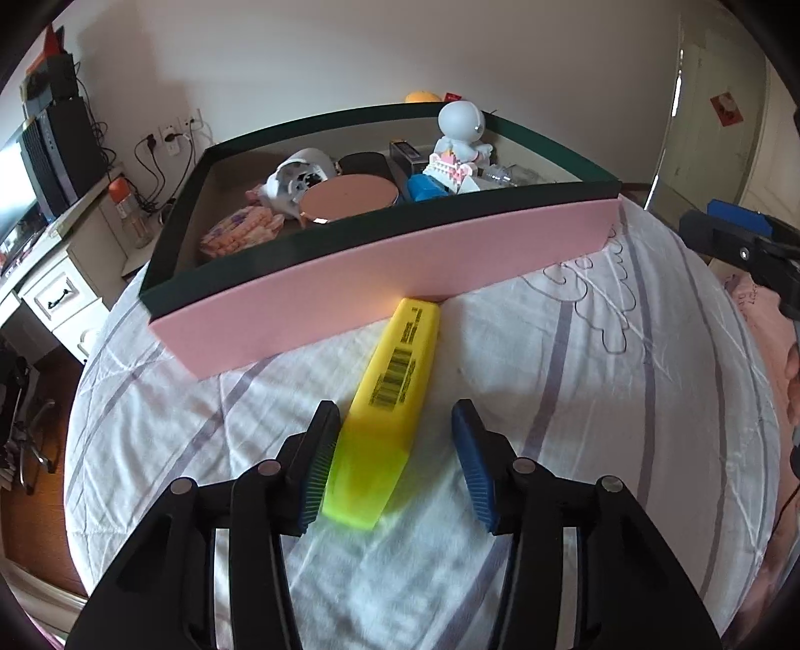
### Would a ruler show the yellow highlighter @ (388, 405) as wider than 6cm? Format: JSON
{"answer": false}

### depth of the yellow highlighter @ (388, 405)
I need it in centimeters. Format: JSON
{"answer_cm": 10.8}

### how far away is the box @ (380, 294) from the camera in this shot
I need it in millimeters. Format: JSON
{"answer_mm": 141}

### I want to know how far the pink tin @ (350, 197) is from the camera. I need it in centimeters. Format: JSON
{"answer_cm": 12.7}

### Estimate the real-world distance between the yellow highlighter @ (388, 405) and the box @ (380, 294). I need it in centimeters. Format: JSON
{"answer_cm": 5.4}

